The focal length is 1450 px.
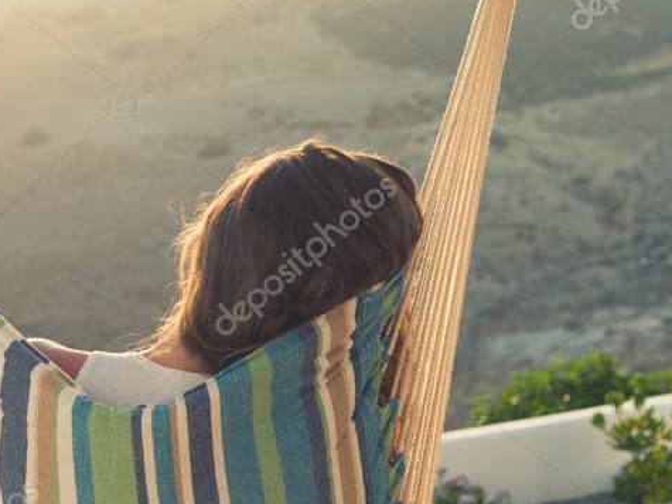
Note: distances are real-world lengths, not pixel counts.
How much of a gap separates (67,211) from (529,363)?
31.8 feet

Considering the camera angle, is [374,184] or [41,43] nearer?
[374,184]

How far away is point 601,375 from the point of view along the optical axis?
6.62 m

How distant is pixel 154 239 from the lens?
25652 millimetres

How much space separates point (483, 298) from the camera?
2370cm

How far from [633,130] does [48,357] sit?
31061 mm

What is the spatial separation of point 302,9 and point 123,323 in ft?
58.6

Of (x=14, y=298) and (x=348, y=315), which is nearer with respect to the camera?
(x=348, y=315)

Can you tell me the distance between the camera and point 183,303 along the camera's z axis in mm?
1383

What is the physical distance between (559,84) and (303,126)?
5974 millimetres

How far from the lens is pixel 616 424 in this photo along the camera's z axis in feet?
19.6

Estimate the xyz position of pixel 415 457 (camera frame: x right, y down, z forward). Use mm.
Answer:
(97, 253, 1784)

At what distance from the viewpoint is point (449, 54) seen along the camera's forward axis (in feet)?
121

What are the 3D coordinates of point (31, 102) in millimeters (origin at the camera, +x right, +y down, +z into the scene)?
(-6918, -3403, 32793)

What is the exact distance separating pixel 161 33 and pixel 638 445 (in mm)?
32755

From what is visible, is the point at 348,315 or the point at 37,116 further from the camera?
the point at 37,116

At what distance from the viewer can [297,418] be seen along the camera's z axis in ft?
4.47

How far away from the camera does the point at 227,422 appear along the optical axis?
1.33m

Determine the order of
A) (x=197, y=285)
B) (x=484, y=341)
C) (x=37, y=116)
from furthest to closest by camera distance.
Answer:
(x=37, y=116) > (x=484, y=341) > (x=197, y=285)

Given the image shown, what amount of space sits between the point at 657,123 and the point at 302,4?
1131 centimetres

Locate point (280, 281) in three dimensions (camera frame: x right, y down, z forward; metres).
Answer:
(-0.05, 0.03, 1.35)

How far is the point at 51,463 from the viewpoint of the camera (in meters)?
1.36

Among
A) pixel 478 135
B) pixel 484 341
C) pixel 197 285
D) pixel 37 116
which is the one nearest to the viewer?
pixel 197 285
